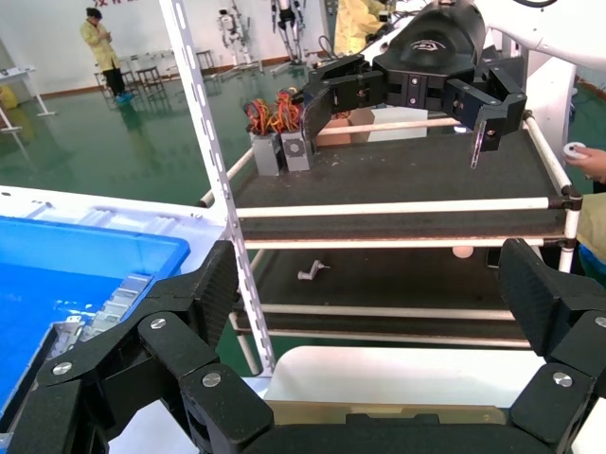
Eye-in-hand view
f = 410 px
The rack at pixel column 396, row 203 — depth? It's 1141 millimeters away.
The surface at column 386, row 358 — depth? It's 776 millimeters away.
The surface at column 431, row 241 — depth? It's 1134 millimeters away.
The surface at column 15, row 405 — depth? It's 403 millimeters away.
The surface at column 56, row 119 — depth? It's 5521 millimeters away.
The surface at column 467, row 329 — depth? It's 1327 millimeters away.
